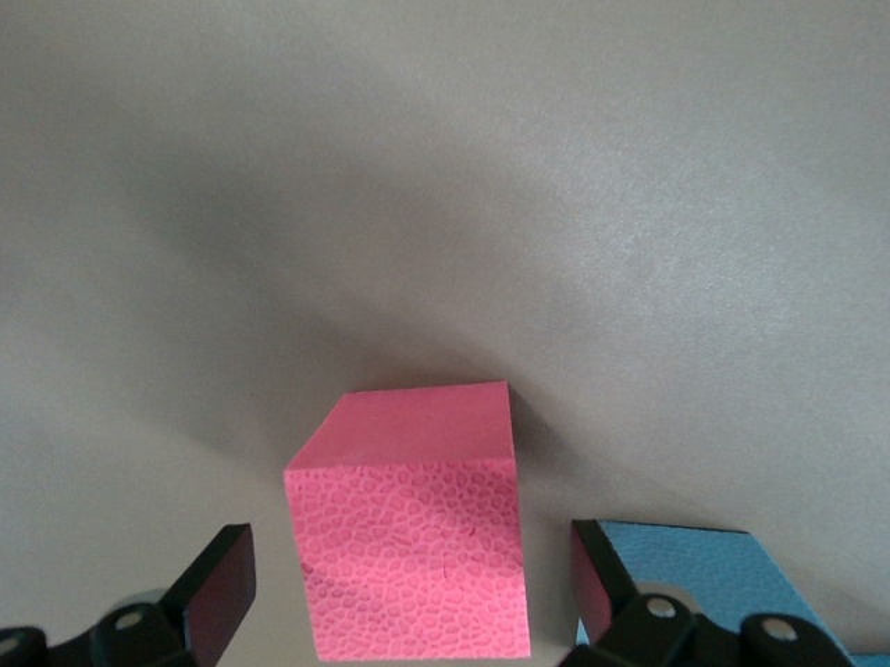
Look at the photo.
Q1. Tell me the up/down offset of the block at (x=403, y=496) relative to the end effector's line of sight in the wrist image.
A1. up: 0.9 inches

